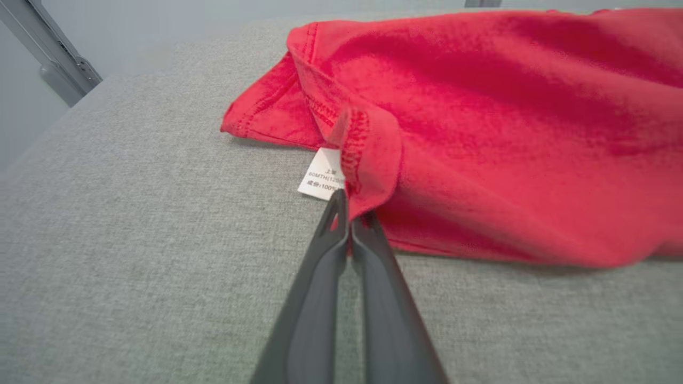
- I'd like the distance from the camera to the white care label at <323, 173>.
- About 134 millimetres from the camera.
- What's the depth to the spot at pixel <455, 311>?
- The depth is 97 millimetres.
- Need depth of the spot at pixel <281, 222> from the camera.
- It's roughly 124 millimetres from the lens.
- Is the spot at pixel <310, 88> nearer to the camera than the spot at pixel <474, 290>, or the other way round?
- I'd say the spot at pixel <474, 290>.
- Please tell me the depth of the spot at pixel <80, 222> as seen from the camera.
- Depth: 136 millimetres.
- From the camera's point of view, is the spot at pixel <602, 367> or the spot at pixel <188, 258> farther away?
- The spot at pixel <188, 258> is the farther one.
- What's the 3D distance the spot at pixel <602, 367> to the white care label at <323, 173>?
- The distance is about 132 millimetres.
